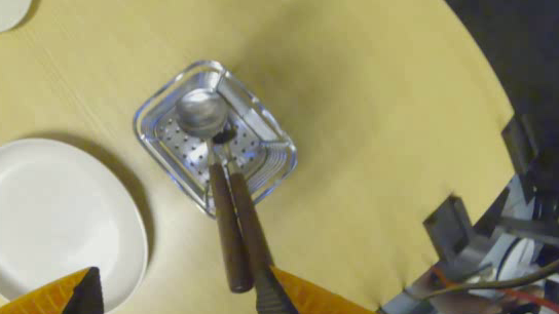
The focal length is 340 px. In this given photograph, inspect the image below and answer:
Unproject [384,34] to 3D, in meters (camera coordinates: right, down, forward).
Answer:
(0.125, -0.151, 0.341)

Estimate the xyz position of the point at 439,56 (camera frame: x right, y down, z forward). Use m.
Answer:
(0.200, -0.132, 0.358)

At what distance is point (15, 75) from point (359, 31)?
363mm

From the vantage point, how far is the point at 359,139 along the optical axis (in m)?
0.330

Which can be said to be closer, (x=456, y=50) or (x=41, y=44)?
(x=41, y=44)

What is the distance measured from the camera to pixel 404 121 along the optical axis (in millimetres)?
343

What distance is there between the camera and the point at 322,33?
0.323m

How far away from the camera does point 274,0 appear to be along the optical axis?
313 mm

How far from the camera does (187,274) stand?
11.62 inches

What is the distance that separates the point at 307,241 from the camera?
320 mm

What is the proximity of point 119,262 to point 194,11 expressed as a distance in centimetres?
28.8

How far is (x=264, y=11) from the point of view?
1.018 ft

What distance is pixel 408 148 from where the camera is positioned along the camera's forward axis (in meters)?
0.344

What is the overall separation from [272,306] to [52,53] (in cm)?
31.8

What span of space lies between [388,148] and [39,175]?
34.5 centimetres

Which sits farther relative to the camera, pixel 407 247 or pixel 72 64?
pixel 407 247

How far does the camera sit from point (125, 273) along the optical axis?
0.891 ft

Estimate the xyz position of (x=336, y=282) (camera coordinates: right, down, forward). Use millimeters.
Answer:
(66, 149, 330)

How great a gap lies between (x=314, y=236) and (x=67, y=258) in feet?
0.798

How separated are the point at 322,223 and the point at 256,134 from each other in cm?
11.7

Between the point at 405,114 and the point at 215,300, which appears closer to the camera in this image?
the point at 215,300
